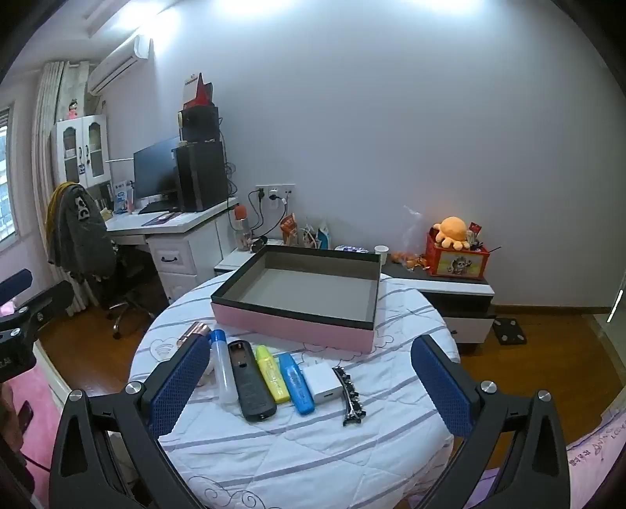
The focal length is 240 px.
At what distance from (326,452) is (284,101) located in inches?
56.12

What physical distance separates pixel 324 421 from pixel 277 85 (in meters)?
1.447

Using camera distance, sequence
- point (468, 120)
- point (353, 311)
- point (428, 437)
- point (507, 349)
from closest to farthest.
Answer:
point (428, 437) < point (353, 311) < point (468, 120) < point (507, 349)

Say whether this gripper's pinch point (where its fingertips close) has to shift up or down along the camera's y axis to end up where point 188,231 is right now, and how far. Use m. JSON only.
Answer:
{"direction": "up", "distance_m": 0.205}

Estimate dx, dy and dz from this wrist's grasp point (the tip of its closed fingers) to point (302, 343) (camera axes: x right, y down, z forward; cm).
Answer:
(-1.1, 8.3, 24.5)

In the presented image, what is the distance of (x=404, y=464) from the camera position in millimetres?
181

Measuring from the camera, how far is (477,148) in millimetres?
941

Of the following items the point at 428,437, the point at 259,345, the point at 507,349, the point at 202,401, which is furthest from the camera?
the point at 507,349

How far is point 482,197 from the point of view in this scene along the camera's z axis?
3.435 ft

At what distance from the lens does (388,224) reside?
4.140 ft

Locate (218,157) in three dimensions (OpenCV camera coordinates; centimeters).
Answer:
(-50.7, -62.5, 119.7)

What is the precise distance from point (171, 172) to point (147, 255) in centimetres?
58.6

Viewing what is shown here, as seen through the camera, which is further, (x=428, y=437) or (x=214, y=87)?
(x=214, y=87)

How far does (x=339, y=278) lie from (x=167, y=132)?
1642 millimetres

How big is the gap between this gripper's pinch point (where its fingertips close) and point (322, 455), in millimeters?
183

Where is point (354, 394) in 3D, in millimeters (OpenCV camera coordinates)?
(58, 159, 272)

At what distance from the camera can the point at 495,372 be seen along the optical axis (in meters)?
0.935

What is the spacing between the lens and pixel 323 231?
1.225 meters

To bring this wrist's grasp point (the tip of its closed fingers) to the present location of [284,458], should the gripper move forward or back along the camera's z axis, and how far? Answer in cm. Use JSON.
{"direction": "forward", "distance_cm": 7.3}

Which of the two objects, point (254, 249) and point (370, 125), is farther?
point (254, 249)

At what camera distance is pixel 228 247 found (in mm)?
1360

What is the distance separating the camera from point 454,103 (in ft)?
2.851

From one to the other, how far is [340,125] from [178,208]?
100.2 centimetres

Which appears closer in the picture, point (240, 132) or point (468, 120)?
point (468, 120)

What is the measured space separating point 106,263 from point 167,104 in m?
1.156

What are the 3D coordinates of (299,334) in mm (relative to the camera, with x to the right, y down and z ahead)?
(-15, 103, 368)

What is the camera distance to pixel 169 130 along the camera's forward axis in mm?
1288
